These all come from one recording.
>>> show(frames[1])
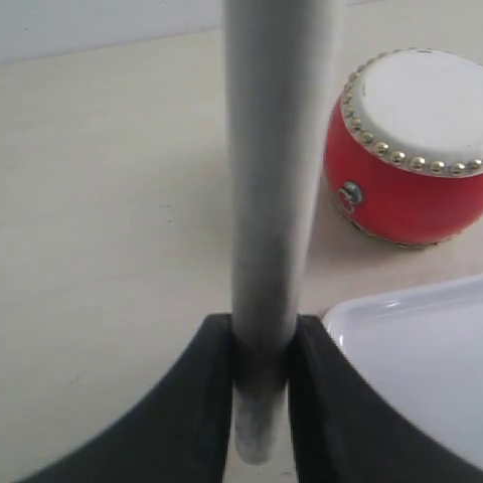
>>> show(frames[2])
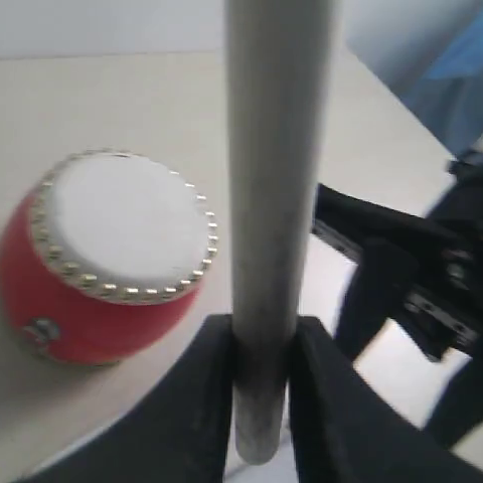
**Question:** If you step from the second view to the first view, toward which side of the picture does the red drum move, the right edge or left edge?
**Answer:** Right edge.

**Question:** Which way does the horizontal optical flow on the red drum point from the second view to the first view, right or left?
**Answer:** Right.

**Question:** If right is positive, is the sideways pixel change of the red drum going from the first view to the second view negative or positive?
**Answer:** Negative.

